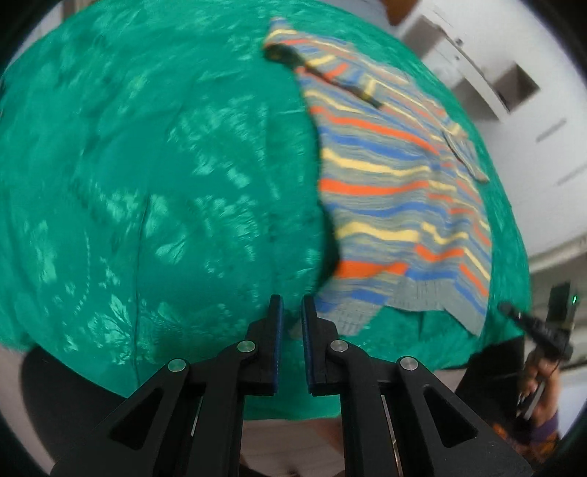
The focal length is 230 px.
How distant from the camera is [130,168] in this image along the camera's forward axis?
114mm

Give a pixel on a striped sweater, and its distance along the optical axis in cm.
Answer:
[400,191], 18.6 cm

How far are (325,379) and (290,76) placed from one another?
25.8 centimetres

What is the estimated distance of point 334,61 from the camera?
0.24 meters

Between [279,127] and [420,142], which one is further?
[420,142]

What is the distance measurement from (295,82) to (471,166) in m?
0.37

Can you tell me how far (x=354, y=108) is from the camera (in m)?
0.21

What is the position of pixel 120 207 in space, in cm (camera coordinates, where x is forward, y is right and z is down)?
(10.7, -10.2, -2.2)

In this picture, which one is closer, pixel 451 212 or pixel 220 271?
pixel 220 271

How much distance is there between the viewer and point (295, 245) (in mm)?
141

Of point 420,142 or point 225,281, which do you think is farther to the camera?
point 420,142

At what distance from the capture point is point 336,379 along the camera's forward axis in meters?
0.06

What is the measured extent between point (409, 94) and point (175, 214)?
16.84 inches

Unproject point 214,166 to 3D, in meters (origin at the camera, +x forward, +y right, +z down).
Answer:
(0.135, -0.049, -0.049)

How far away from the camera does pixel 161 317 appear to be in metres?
0.11

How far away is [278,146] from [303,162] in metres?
0.02

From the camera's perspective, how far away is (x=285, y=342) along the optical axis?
129 mm

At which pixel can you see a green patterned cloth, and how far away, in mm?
(165, 184), 121 mm

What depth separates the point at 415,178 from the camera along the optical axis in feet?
0.67
